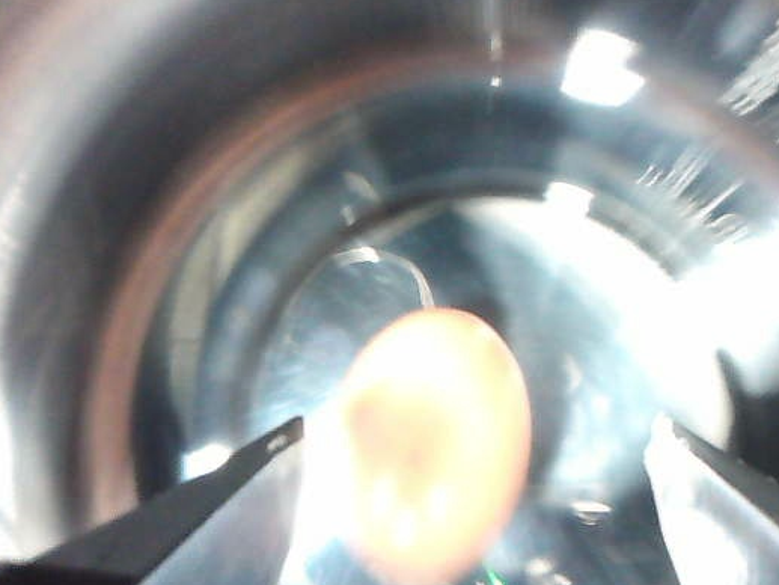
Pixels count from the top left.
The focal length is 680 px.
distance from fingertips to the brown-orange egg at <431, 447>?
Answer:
Approx. 1.0cm
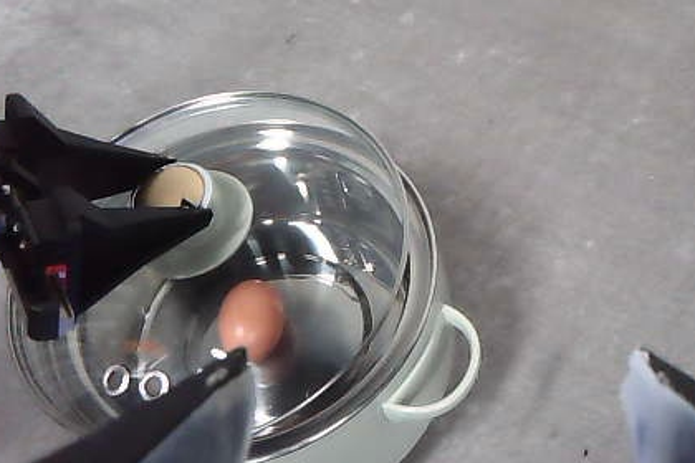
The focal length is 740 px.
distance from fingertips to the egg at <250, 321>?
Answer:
Approx. 37.0cm
